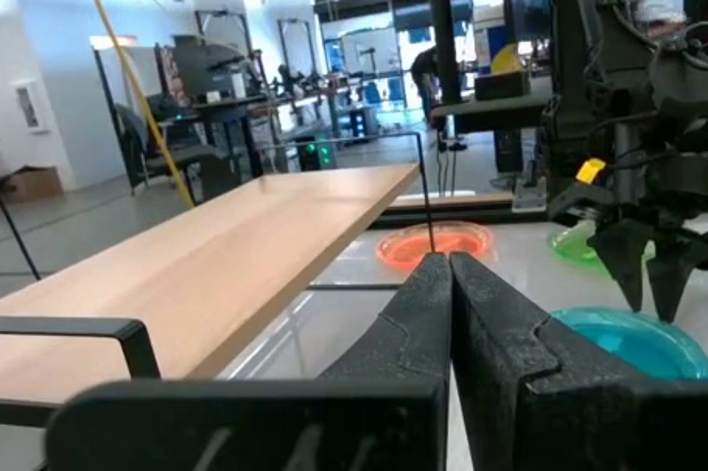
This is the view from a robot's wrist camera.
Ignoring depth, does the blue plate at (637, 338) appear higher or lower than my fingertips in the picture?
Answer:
Lower.
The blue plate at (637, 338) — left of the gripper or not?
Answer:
No.
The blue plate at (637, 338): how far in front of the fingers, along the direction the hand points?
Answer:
244mm.
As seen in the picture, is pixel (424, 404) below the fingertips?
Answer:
Yes.
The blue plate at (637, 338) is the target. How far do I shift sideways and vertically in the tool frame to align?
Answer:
176mm right; 190mm down.
